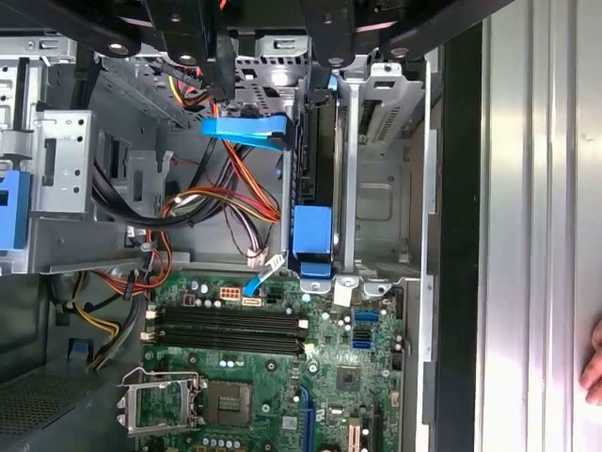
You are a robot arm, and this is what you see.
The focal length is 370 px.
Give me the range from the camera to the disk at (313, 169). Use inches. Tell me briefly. The depth of the disk at (313, 169) is 8.5 inches.
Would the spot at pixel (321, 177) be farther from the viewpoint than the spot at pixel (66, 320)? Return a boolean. false
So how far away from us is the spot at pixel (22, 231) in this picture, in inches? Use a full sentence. The range from the camera to the spot at pixel (22, 231) is 8.5 inches.
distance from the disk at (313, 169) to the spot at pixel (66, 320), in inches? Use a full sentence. The Euclidean distance from the disk at (313, 169) to the spot at pixel (66, 320) measures 12.7 inches.
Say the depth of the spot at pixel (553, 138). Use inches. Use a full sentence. In camera coordinates, the spot at pixel (553, 138) has a depth of 14.0 inches.
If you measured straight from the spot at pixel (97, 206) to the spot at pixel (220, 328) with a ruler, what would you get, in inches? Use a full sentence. The actual distance between the spot at pixel (97, 206) and the spot at pixel (220, 328) is close to 6.2 inches.
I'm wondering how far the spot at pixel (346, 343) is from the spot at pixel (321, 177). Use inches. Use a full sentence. The real-world distance between the spot at pixel (321, 177) and the spot at pixel (346, 343) is approximately 7.5 inches.
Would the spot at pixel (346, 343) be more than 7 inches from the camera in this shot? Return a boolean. true
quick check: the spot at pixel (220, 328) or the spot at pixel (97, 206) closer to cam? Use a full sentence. The nearer to the camera, of the spot at pixel (220, 328) and the spot at pixel (97, 206), is the spot at pixel (97, 206).
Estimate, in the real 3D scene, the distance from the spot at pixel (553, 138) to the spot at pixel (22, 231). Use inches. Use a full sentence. The Euclidean distance from the spot at pixel (553, 138) to the spot at pixel (22, 231) measures 17.3 inches.
